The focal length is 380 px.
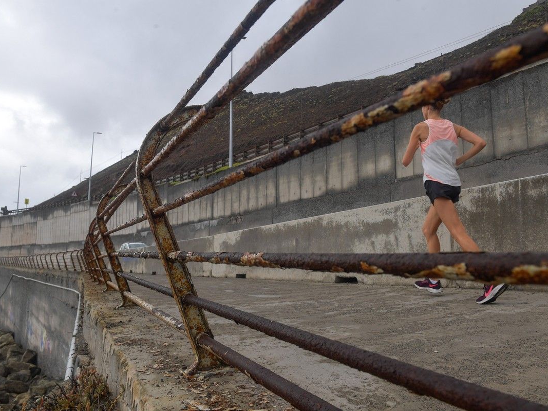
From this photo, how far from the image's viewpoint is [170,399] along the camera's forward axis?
149cm

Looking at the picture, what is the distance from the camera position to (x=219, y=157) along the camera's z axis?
41407 millimetres

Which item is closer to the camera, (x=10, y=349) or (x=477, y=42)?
(x=10, y=349)

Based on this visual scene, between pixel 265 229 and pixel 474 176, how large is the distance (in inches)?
179

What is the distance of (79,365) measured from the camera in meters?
3.27

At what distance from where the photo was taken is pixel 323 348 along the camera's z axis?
96cm

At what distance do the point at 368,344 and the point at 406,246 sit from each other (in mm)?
3559

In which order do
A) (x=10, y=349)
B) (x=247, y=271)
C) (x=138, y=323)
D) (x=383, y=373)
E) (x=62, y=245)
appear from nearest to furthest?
(x=383, y=373) → (x=138, y=323) → (x=247, y=271) → (x=10, y=349) → (x=62, y=245)

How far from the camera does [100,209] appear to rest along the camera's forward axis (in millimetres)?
4154

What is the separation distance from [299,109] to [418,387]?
5056 cm

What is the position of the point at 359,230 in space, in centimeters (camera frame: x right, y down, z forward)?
(140, 42, 633)

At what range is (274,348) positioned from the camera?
222 centimetres

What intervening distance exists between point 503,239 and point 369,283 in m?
1.98

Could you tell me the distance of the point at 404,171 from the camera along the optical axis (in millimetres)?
9154

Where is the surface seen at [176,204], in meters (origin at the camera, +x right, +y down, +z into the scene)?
(-0.44, -0.01, 1.71)

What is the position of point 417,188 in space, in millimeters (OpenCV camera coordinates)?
(3308, -398, 8887)

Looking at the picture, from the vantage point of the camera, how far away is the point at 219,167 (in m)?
25.8

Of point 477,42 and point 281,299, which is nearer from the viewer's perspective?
point 281,299

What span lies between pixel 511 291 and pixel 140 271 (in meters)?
12.9

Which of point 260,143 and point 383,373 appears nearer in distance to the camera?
point 383,373

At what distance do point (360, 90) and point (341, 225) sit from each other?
139ft

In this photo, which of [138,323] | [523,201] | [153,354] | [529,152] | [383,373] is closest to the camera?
[383,373]

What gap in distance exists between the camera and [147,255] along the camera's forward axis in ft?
7.31
